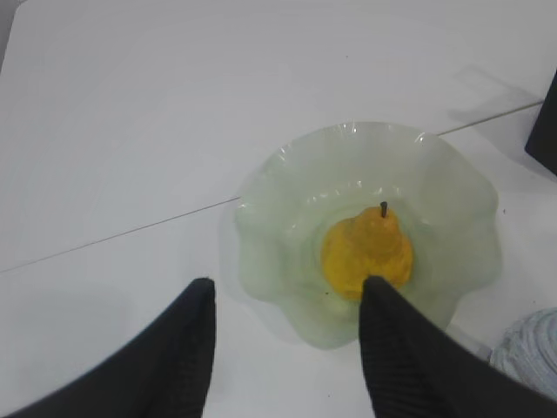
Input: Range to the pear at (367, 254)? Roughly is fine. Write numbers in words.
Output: three hundred twenty-two millimetres
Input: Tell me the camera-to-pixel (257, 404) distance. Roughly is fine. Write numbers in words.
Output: three hundred thirty-nine millimetres
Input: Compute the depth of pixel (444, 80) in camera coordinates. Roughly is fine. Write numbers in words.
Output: five hundred nine millimetres
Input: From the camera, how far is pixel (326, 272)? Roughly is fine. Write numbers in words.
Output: three hundred fifty-one millimetres
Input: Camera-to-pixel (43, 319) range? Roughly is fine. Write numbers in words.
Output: four hundred twenty-one millimetres
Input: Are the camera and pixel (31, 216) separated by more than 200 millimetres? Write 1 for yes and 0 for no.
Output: 1
